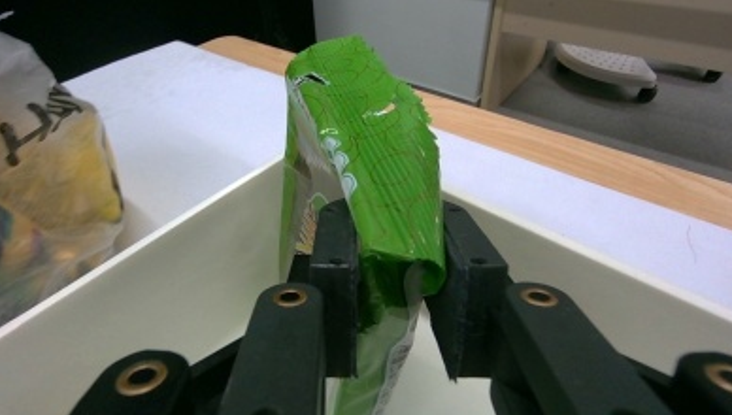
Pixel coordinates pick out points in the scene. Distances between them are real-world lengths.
Kindly provide the distance between the spot at [627, 327] and the spot at [319, 102]. -> About 0.133 metres.
What distance is the spot at [627, 327] from the camera at? -> About 0.149 metres from the camera.
Could you check if the spot at [219, 166] is closer to the camera than 0.2 metres? Reply YES or NO. -> NO.
How far are the spot at [431, 265] and the spot at [397, 68] from each other? -> It's about 1.580 metres.
How far is the spot at [263, 2] from me, looking through this camera? -> Looks like 1.415 metres.
Estimate the camera's range to the spot at [397, 68]. -> 1.563 metres.
